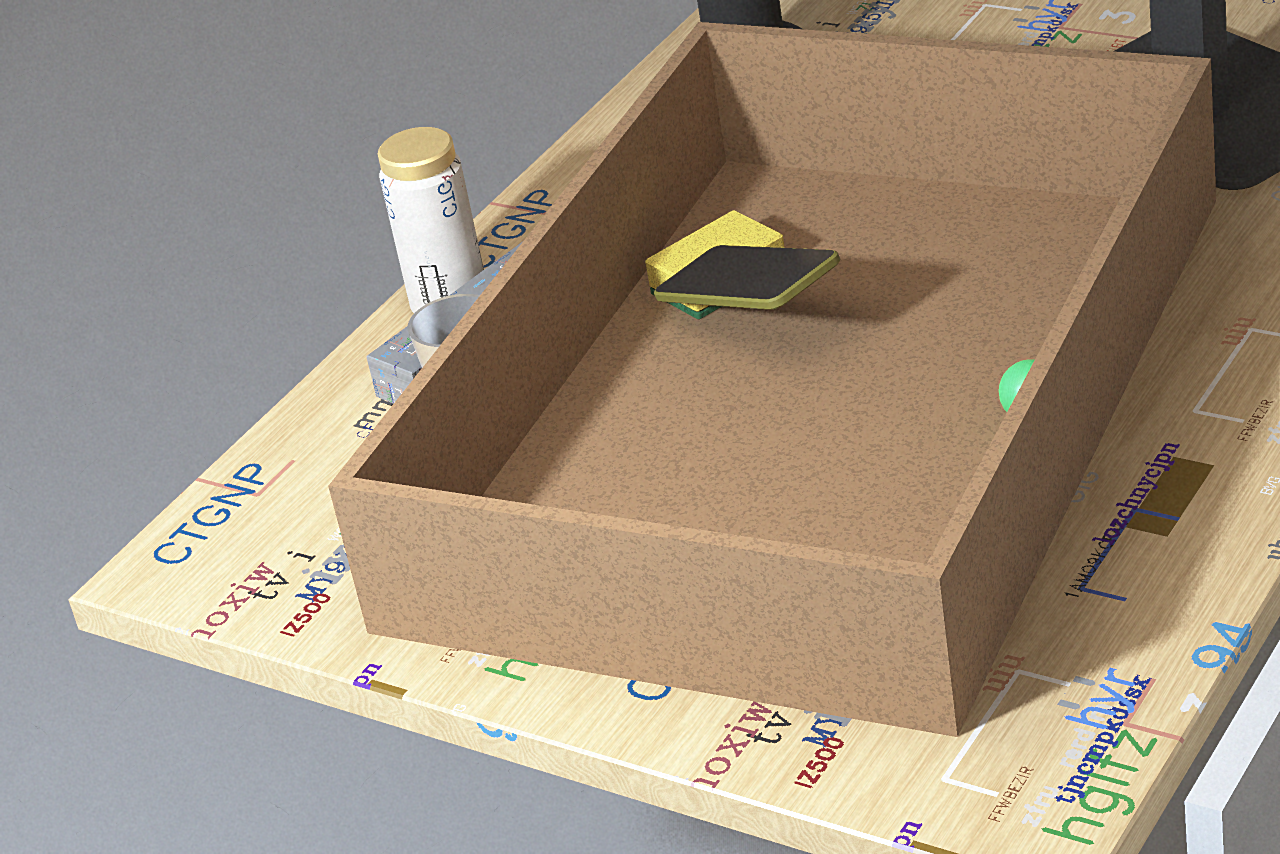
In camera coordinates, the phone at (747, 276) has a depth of 1.98 metres.
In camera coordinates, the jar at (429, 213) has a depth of 2.06 metres.
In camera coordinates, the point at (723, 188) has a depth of 2.21 metres.
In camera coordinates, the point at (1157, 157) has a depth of 1.93 metres.
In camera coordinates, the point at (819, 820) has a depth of 1.63 metres.
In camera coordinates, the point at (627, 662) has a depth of 1.75 metres.
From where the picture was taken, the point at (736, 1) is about 2.26 metres away.
